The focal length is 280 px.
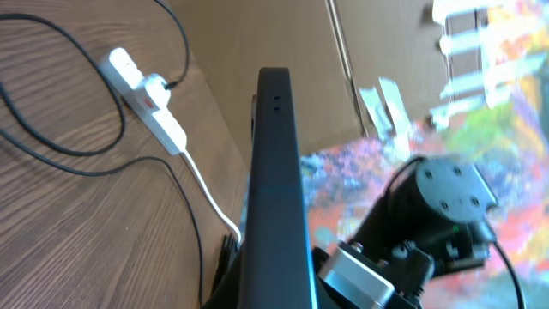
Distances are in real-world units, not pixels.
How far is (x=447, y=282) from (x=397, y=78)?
3.465 feet

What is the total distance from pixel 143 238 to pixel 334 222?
0.910 meters

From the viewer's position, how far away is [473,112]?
95.5cm

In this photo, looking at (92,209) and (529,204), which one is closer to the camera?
(92,209)

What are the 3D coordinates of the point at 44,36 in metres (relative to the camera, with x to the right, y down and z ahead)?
(-0.285, -0.146, 0.340)

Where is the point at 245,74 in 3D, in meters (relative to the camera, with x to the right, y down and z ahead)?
(-0.095, -0.258, 0.889)

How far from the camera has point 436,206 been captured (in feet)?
0.678

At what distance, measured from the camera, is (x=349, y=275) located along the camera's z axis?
0.171 meters

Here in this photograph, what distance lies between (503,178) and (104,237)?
1.324 metres

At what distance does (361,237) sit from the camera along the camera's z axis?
271 mm

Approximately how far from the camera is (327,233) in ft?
3.941

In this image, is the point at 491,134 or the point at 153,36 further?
the point at 491,134

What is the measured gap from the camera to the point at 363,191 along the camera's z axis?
1.103 meters

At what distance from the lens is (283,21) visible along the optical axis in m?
0.821

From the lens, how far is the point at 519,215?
1.153 m

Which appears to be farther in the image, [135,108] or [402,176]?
[135,108]

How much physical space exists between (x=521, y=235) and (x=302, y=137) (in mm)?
1079

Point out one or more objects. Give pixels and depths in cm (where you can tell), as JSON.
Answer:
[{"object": "white power strip", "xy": [147, 87], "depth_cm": 44.3}, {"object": "phone", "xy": [274, 154]}]
